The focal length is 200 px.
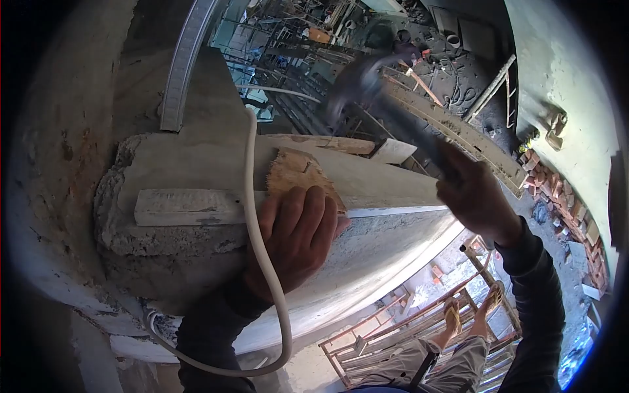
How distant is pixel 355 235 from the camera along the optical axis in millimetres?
332

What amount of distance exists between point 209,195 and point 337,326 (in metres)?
3.00

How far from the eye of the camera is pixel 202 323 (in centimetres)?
23.3

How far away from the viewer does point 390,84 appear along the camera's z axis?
111.3 centimetres

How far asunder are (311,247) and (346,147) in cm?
56.6

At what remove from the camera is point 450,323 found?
2.506 ft

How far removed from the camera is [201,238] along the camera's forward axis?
16.8 centimetres

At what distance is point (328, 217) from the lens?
0.643 feet

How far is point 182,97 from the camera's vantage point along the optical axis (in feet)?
0.72

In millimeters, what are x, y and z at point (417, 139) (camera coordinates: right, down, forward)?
(113, -70, 199)

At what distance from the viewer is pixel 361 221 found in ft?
0.99

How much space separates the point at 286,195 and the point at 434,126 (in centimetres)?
111.1

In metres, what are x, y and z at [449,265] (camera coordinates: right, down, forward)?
(1.851, 0.896, 2.264)

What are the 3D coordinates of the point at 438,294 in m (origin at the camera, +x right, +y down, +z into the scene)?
(1.757, 1.353, 2.307)

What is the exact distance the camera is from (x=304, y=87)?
208.4 cm

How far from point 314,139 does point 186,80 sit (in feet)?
1.37

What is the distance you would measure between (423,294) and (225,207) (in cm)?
320.3
